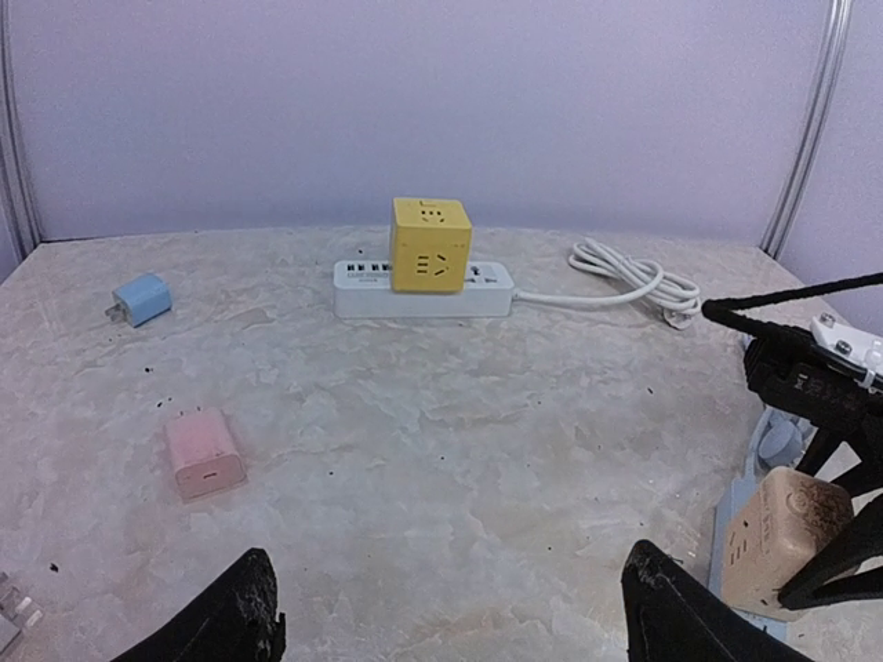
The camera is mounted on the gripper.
Question: Measuring how far the yellow cube @ (431, 237) is from the blue plug, with the tape's end hooked on the blue plug, which way does the tape run across the photo: right or left?
Options: right | left
Answer: right

Question: If only the left half of the picture were blacked out, would the blue plug be mostly blacked out too?
Options: yes | no
Answer: yes

Question: A person faces the camera. To push the pink adapter toward the yellow cube @ (431, 237), which way should they slide it, their right or left?
Options: left | right
Answer: left

Question: Is it true that the pink adapter is anywhere but the left half of the image?
Options: yes | no
Answer: no

Question: Suppose we store range-from-camera for the blue plug and the pink adapter. Which gets the maximum of the two ranges, the blue plug or the pink adapter?
Options: the blue plug | the pink adapter
Answer: the blue plug

Question: Reading the image line by line, starting at the top like a page of text, which of the blue plug or the pink adapter comes later?
Options: the blue plug | the pink adapter
Answer: the pink adapter

